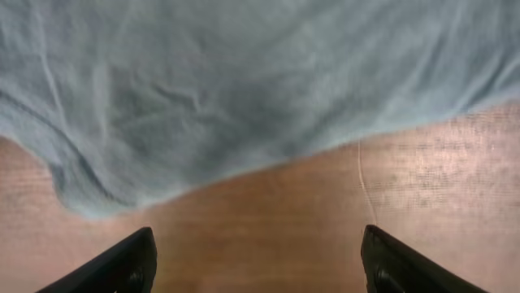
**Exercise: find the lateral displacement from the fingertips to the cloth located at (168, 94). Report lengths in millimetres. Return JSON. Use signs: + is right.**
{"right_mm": -37}

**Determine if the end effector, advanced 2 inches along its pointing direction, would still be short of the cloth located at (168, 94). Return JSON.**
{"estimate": false}

